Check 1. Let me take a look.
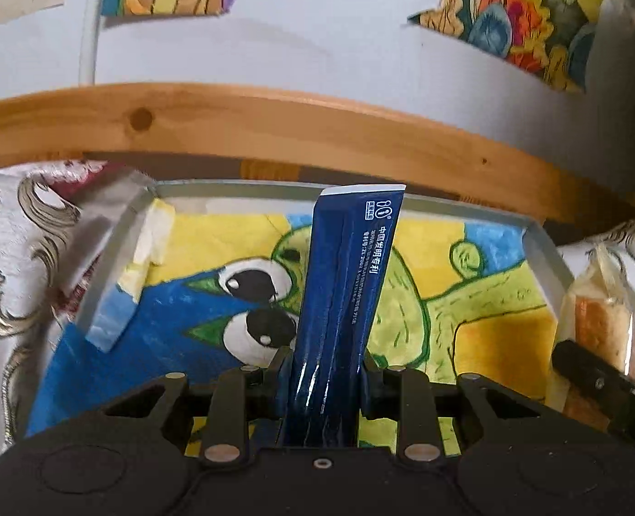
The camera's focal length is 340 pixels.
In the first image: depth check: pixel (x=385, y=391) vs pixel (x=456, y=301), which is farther pixel (x=456, y=301)
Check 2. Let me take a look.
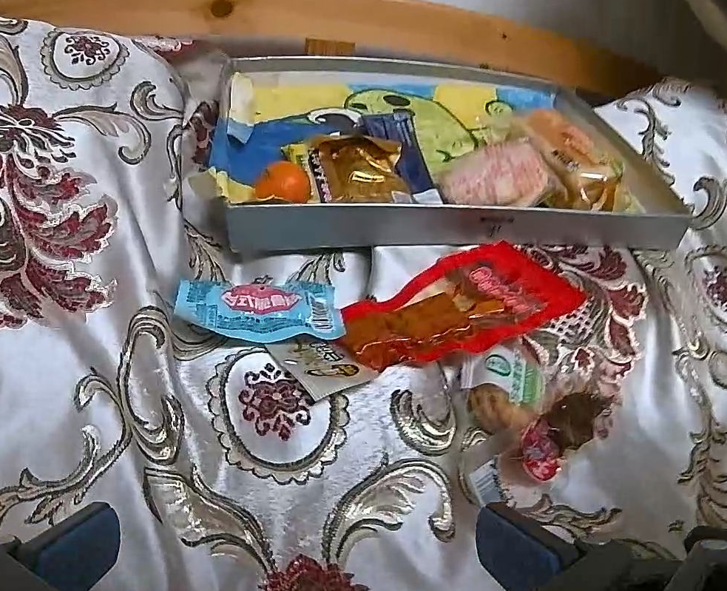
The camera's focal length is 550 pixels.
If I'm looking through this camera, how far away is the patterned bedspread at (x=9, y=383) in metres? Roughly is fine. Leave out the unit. 0.19
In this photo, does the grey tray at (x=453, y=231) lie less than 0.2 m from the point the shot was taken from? no
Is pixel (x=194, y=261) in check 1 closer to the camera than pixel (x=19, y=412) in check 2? no
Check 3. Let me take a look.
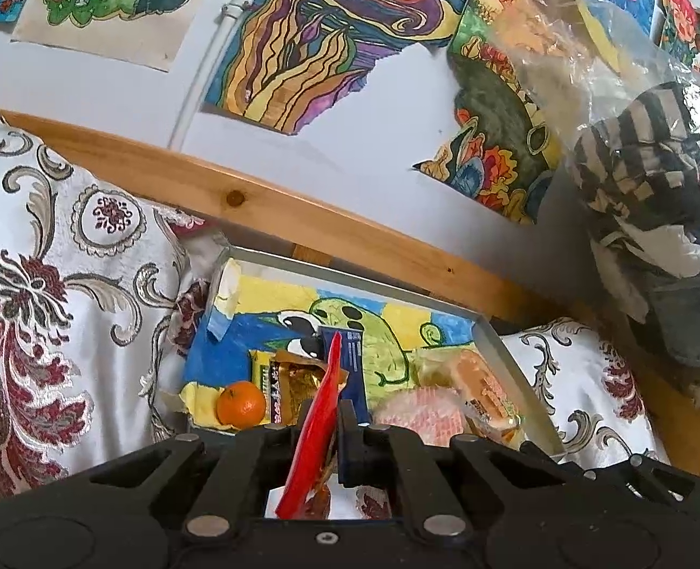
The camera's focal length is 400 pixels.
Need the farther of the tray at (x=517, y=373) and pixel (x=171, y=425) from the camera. tray at (x=517, y=373)
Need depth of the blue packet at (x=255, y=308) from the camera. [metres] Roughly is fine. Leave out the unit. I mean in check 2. 0.29
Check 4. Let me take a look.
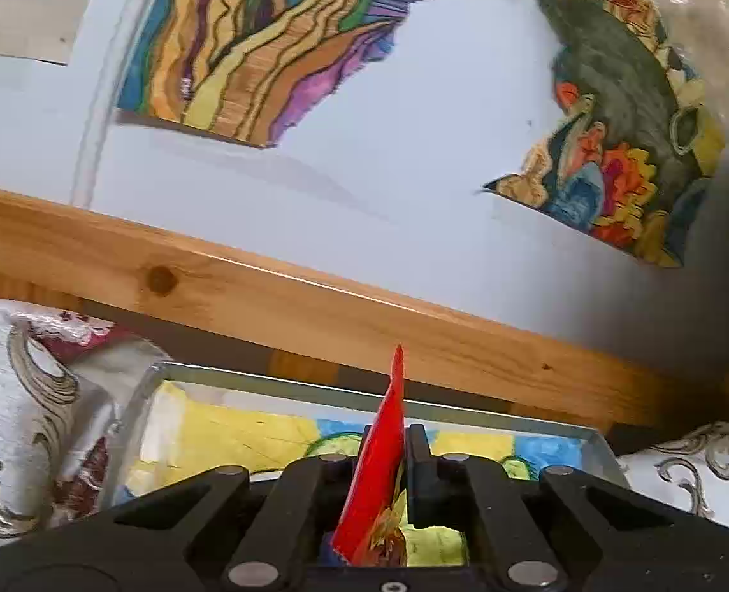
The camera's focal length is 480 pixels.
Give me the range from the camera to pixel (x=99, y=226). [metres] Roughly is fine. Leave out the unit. 0.26
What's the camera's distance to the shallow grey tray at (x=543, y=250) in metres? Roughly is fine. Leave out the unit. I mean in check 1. 0.26
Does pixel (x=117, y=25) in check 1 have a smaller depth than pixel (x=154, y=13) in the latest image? yes
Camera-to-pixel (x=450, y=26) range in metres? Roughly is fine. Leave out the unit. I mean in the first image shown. 0.25
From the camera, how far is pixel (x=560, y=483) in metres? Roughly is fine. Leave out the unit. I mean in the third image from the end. 0.26
